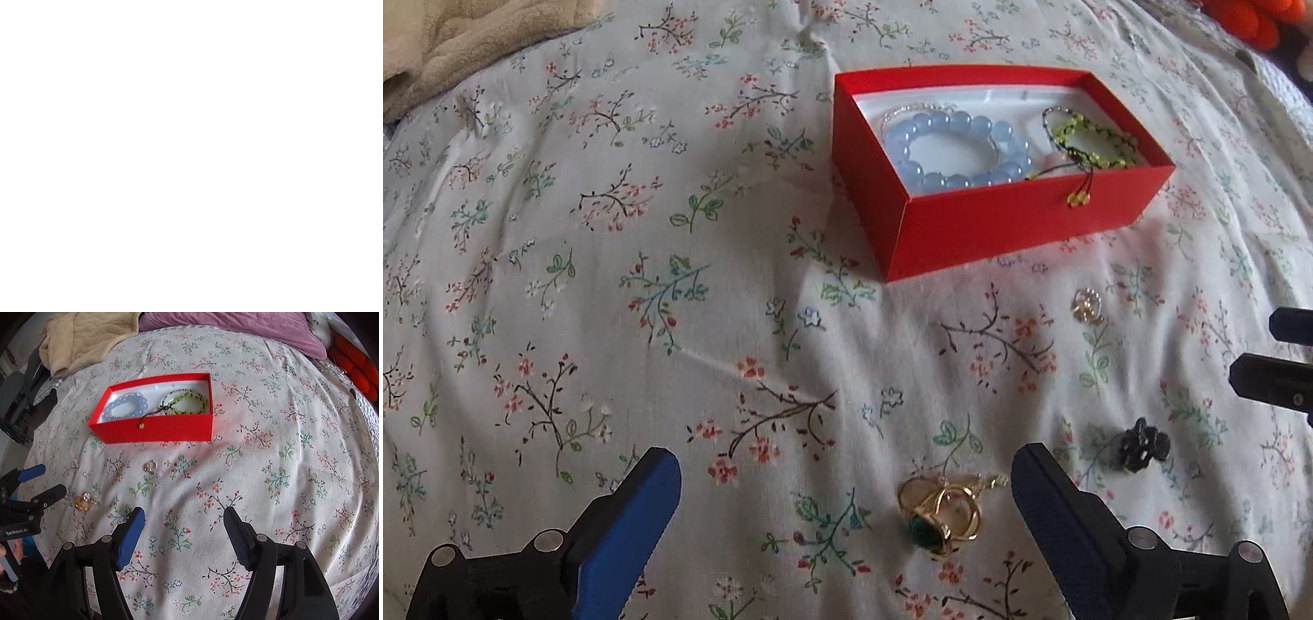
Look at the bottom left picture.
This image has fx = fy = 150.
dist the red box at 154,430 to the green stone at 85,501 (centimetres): 15.6
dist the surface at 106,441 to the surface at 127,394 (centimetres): 8.7
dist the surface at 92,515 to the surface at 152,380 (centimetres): 23.5
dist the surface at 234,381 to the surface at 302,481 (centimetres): 21.6
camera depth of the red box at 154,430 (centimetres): 18.6
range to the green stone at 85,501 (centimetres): 18.9
